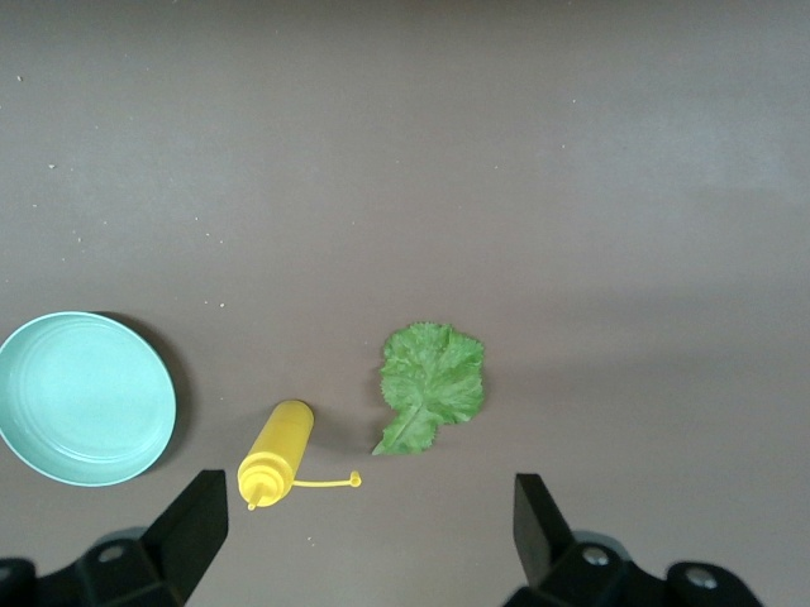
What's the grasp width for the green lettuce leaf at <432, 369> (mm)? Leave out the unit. 111
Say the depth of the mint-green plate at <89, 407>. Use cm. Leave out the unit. 54.9
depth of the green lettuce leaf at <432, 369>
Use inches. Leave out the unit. 21.1
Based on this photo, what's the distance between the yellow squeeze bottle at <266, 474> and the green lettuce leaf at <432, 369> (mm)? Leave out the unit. 206
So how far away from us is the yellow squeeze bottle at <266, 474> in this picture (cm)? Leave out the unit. 40.6
